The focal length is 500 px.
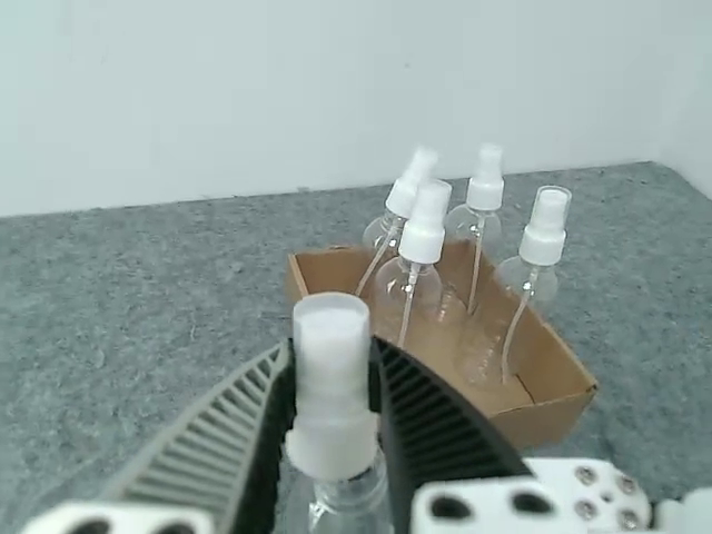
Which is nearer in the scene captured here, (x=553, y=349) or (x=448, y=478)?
(x=448, y=478)

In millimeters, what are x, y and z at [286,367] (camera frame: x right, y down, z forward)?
(-16, 23, 118)

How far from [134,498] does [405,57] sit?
0.496m

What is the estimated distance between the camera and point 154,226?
458 millimetres

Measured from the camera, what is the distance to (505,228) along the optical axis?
1.766 feet

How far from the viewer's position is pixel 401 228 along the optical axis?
318 mm

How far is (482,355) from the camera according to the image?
362 mm

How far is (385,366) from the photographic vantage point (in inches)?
4.63

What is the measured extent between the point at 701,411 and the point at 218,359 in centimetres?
35.3

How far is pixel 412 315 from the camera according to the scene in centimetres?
30.1

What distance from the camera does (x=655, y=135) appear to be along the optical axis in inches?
28.59

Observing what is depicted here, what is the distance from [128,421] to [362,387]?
229mm

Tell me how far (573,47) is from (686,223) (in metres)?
0.247

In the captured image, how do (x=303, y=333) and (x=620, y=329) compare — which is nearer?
(x=303, y=333)

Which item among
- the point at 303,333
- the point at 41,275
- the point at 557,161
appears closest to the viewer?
the point at 303,333

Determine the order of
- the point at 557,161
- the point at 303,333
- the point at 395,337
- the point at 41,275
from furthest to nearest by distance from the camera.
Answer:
the point at 557,161 > the point at 41,275 > the point at 395,337 > the point at 303,333

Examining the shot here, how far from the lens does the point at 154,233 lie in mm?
449

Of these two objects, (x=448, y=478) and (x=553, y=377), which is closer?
(x=448, y=478)

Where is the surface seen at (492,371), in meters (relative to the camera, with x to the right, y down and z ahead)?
(0.099, 0.073, 0.362)

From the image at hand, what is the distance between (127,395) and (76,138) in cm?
23.6

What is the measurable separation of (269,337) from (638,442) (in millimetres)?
265

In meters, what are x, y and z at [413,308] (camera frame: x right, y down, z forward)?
(0.034, 0.023, 0.298)

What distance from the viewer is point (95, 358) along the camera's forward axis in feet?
1.102
